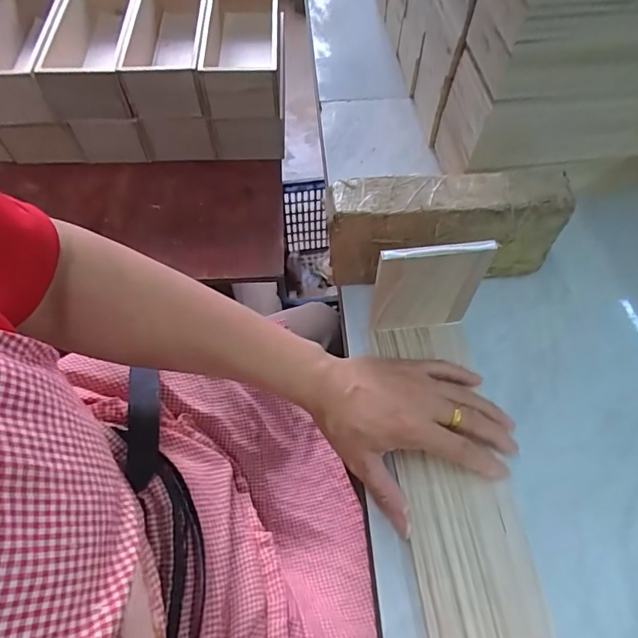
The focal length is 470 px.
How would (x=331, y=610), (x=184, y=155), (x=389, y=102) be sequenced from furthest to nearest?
(x=184, y=155) → (x=389, y=102) → (x=331, y=610)

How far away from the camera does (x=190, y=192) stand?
84.1 centimetres

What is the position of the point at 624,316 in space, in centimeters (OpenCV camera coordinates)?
(30.8, -0.3, 47.5)

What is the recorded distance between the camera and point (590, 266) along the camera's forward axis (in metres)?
0.498

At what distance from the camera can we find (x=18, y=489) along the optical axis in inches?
6.80

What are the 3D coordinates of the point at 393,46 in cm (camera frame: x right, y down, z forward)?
(11.1, -40.5, 70.0)

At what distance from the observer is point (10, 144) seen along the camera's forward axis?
85.2cm

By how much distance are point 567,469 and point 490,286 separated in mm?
180

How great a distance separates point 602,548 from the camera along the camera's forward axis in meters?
0.361

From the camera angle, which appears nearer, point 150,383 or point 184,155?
point 150,383

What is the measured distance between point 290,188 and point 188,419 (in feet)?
2.609

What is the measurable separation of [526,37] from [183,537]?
45.2 centimetres

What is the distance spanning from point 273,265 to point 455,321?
0.409m

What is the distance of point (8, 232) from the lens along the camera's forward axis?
0.840ft

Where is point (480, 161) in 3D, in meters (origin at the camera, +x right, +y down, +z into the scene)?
(0.161, -0.158, 0.470)

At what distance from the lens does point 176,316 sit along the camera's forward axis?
0.341m

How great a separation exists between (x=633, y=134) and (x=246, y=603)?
57.3cm

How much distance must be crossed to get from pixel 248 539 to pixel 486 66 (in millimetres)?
487

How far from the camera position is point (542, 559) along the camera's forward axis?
0.353m

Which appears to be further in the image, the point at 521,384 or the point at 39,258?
the point at 521,384

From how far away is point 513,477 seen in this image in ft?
1.236

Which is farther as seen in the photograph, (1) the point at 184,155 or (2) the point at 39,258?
(1) the point at 184,155

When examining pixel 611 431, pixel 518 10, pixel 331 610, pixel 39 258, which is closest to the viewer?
pixel 39 258
